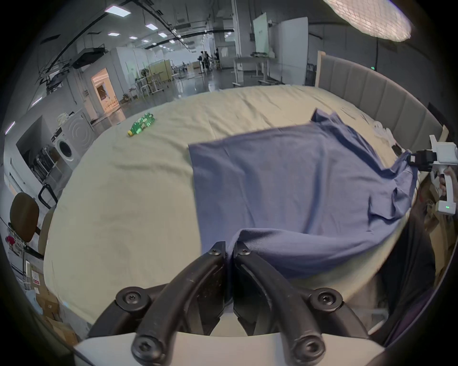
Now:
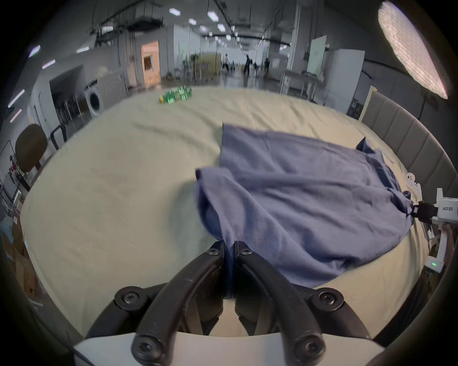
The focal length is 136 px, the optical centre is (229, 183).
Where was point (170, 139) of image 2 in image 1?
[153, 172]
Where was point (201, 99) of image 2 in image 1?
[164, 121]
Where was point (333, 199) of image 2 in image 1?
[287, 178]
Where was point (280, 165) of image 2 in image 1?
[238, 166]
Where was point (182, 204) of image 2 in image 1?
[179, 218]
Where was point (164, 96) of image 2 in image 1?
[132, 129]
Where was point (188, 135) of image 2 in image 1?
[165, 164]
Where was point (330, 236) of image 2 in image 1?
[287, 208]
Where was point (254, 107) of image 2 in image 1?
[211, 115]
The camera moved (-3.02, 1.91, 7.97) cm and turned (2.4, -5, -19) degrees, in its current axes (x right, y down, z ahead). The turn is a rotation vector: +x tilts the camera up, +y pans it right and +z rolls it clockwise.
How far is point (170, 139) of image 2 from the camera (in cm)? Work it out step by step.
In image 1: (153, 172)
Lens distortion: too large to triangulate
Estimated depth: about 26.4 cm
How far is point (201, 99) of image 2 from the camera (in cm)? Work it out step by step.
In image 1: (164, 121)
Lens distortion: too large to triangulate
Estimated depth: about 49.8 cm
